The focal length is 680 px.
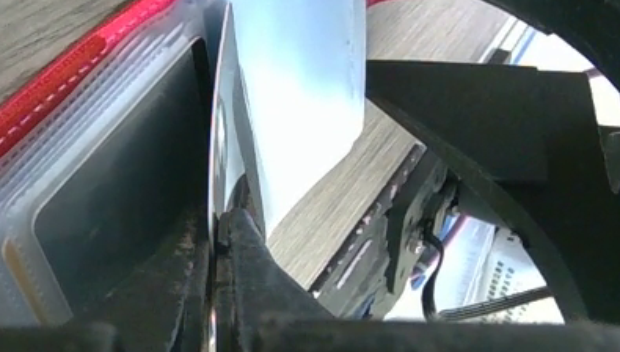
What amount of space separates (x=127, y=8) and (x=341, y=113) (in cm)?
10.3

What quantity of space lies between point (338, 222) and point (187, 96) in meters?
0.164

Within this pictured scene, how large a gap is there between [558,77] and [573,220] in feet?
0.184

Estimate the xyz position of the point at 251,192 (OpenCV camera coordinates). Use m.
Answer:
(-0.015, 0.004, 0.176)

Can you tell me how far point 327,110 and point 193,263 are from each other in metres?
0.108

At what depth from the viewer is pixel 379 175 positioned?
1.071ft

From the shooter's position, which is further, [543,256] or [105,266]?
[543,256]

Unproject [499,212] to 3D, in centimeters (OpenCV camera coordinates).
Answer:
(5.7, 1.1, 21.8)

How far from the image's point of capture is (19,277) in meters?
0.108

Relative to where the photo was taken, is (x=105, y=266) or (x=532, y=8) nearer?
(x=105, y=266)

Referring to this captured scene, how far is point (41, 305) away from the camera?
0.114m

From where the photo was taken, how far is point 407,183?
14.61 inches

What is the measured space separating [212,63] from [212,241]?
0.145 feet

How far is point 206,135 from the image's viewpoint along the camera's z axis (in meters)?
0.149

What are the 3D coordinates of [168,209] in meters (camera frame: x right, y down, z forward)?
(-0.030, 0.007, 0.143)

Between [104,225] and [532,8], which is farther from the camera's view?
[532,8]

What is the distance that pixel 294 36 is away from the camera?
17.2cm

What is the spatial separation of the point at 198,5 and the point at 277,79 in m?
0.038

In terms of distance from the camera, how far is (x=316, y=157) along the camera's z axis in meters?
0.212

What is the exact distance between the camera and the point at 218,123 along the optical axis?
14.2 cm

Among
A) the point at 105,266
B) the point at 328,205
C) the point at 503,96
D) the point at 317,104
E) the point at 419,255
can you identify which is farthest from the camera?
the point at 419,255

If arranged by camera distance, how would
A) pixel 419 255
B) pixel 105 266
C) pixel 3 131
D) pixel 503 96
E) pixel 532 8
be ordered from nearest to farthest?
pixel 3 131, pixel 105 266, pixel 532 8, pixel 503 96, pixel 419 255

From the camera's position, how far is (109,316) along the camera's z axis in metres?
0.083
